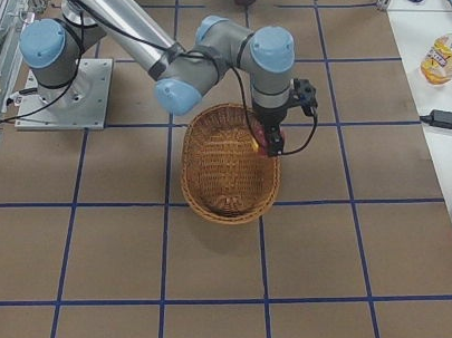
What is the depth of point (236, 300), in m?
0.947
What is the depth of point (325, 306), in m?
0.936
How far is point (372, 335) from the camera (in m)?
0.906
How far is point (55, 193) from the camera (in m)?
1.079
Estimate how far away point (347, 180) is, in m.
1.091
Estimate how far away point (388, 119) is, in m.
1.182
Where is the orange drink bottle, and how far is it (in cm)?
(448, 54), 124.6 cm
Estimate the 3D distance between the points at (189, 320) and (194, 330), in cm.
2.5
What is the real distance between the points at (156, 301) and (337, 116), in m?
0.708
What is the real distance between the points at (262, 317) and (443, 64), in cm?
95.0
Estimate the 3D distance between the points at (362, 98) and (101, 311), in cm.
92.1
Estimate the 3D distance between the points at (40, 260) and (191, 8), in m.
0.927
